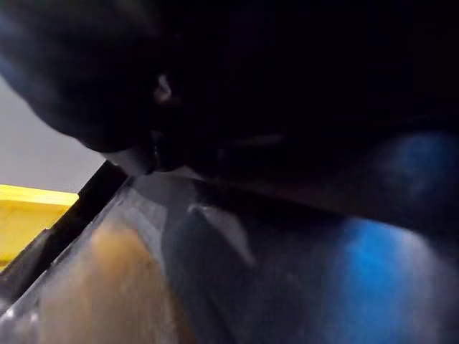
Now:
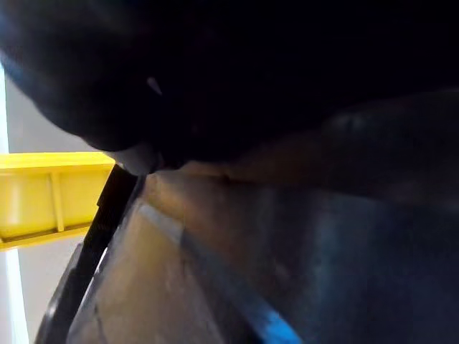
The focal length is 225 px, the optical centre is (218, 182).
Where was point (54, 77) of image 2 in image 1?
on the gripper
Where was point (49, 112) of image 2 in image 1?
on the gripper
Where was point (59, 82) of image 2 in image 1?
on the gripper
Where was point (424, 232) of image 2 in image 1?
on the gripper
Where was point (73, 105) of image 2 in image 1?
on the gripper
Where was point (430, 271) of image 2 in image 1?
on the gripper
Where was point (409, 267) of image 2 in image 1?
on the gripper
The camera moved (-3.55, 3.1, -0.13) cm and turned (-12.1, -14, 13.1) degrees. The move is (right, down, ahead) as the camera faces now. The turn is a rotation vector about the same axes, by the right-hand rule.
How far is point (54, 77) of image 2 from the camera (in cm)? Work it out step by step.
In image 1: it moves with the camera, so can't triangulate
Depth by eye ≈ 6.3 cm
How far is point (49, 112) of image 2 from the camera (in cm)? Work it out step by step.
In image 1: it moves with the camera, so can't triangulate
Depth by eye ≈ 7.0 cm
